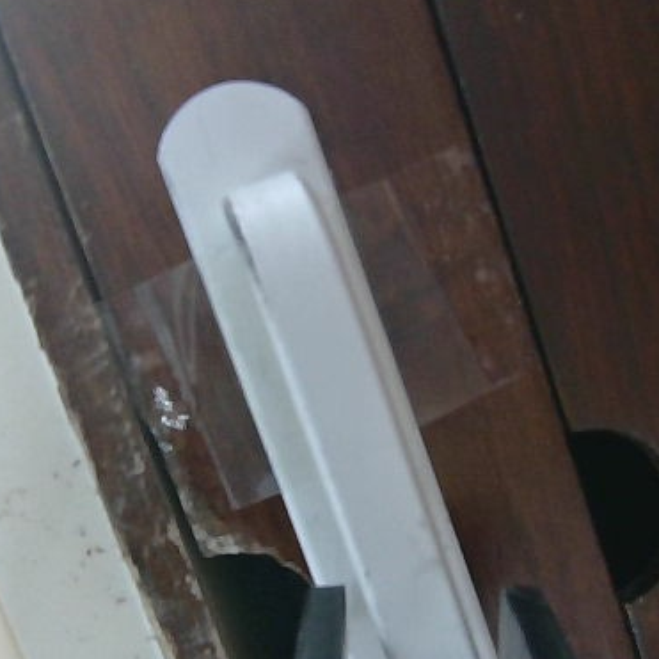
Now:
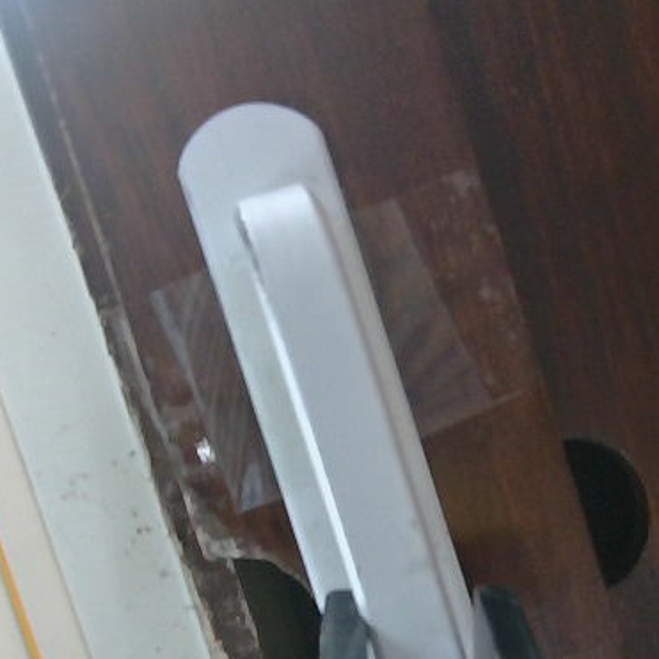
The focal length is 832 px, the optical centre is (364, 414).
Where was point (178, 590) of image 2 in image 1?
[138, 618]
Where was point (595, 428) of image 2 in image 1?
[620, 416]
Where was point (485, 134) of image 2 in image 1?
[486, 68]
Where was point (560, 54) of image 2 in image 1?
out of view
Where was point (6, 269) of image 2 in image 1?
out of view
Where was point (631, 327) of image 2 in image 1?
out of view
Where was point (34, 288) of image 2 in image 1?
out of view
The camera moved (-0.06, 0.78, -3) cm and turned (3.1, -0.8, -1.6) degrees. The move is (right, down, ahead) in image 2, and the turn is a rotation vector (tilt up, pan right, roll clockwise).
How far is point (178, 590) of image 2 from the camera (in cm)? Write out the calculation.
Match in image 1: (138, 618)
Lens distortion: small
Without the rotation = (138, 618) rotated by (-3.1, 0.8, 1.6) degrees = (141, 659)
Parallax in y = 659 - 590 = 69 px
Pixels from centre = 659 - 414 = 245 px
Depth = (focal length * move down - pixels from centre * move ahead) / parallax = (832 * 0.78 - 245 * (-3)) / 69 = (648.96 - (-735)) / 69 = 1383.96 / 69 = 20.1 cm
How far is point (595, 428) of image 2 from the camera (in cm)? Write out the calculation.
Match in image 1: (620, 416)
Lens distortion: small
Without the rotation = (620, 416) rotated by (-3.1, 0.8, 1.6) degrees = (632, 469)
Parallax in y = 469 - 428 = 41 px
Pixels from centre = 469 - 414 = 55 px
Depth = (focal length * move down - pixels from centre * move ahead) / parallax = (832 * 0.78 - 55 * (-3)) / 41 = (648.96 - (-165)) / 41 = 813.96 / 41 = 19.9 cm
